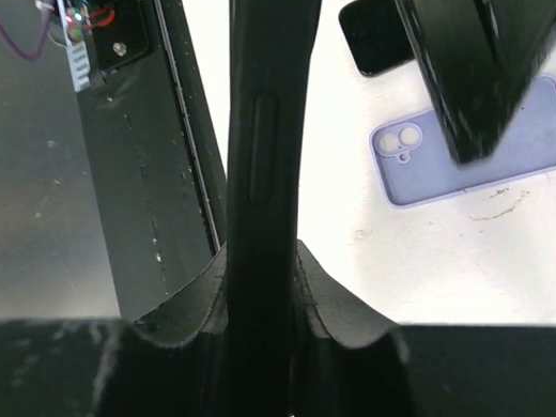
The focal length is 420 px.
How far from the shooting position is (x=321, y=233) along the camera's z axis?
1.261 feet

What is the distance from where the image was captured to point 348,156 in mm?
377

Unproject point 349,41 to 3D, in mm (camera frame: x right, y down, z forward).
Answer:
(64, -150, 370)

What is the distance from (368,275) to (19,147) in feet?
1.47

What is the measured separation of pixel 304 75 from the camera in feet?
0.22

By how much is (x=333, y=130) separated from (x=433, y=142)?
0.09 m

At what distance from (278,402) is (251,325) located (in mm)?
16

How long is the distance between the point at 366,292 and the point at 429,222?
0.08 meters

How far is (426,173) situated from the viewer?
0.35 metres

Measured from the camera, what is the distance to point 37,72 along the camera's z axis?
50.0 centimetres

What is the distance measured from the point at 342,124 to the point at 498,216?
15.1 cm

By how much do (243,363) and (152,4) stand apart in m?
0.47

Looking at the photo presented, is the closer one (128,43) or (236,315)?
(236,315)

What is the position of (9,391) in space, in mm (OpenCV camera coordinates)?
(-20, 14, 30)

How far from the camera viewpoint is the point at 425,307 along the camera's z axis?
355 millimetres

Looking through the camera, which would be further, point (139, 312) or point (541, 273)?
point (139, 312)

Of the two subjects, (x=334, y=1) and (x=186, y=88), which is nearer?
(x=334, y=1)

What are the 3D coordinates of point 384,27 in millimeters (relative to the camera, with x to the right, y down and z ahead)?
(93, -158, 360)

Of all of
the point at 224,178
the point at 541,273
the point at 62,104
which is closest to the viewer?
the point at 541,273

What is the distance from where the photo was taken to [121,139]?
18.05 inches

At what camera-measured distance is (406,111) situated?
1.184ft

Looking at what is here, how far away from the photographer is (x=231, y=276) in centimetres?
7.5

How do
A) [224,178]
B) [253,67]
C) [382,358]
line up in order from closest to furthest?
[382,358]
[253,67]
[224,178]
